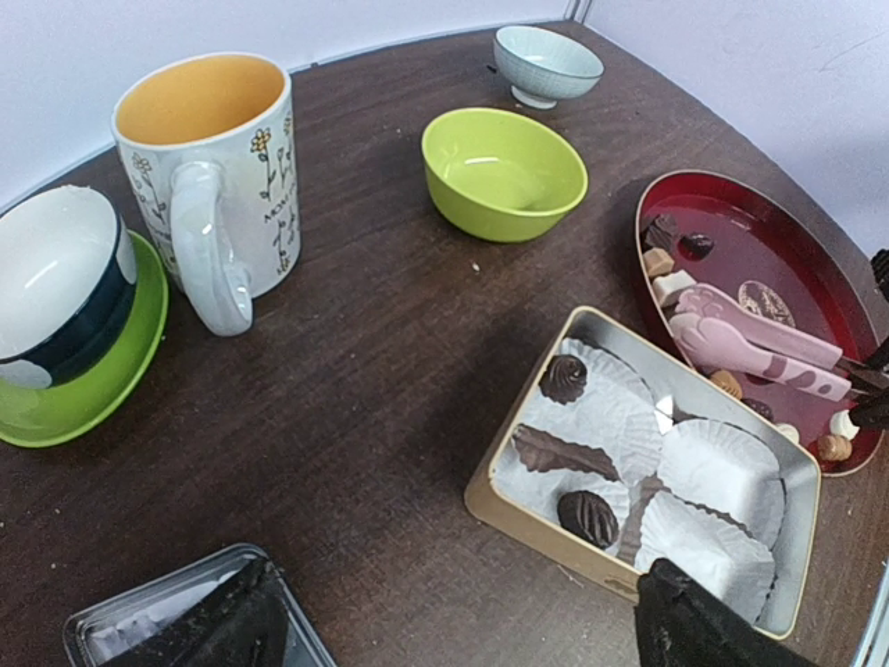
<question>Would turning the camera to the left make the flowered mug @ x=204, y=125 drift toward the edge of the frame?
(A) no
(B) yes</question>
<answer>A</answer>
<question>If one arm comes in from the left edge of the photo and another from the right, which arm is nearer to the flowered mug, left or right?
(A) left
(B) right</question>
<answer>A</answer>
